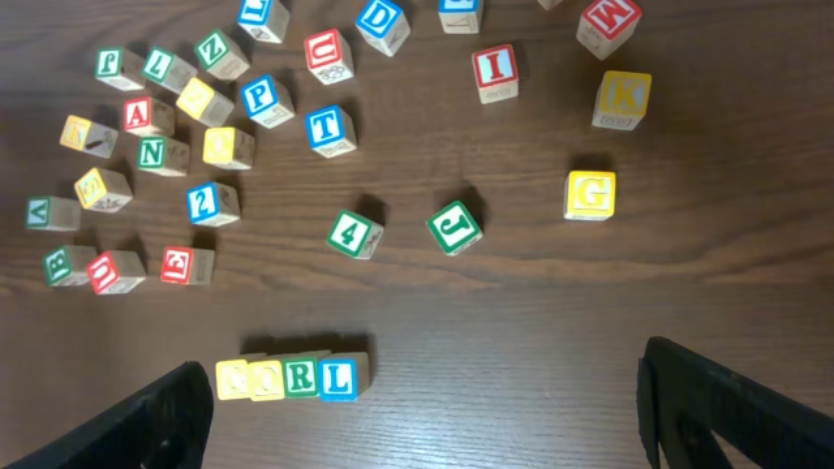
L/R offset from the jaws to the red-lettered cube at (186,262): Left: 19.5 centimetres
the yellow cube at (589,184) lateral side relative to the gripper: Right
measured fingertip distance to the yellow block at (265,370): 27.6 centimetres
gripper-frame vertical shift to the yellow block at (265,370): Down: 16.6 centimetres
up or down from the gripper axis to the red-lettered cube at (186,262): Down
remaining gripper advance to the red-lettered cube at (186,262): 24.4 centimetres
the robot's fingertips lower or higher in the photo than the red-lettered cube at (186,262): Lower
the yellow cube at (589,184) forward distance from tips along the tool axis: 20.6 centimetres
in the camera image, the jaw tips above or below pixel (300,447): Above
